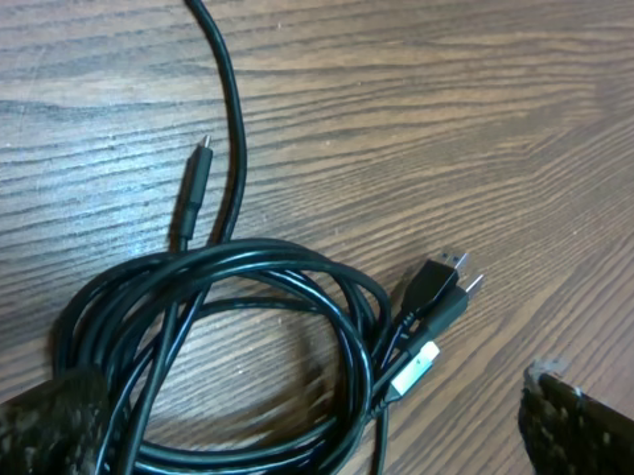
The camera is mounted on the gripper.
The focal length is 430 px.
[request] Depth of the spot at (628,182) minus depth of the spot at (138,74)? Answer in a sentence.
[reply] It's 18.0 centimeters farther away.
[request] What is the distance between the camera and the spot at (266,301)? Answer in a sentence.
[reply] I'd say 17.1 centimeters.
[request] How far from the spot at (99,32) is the spot at (138,74)? Tell me briefly.
[reply] ~1.9 centimeters
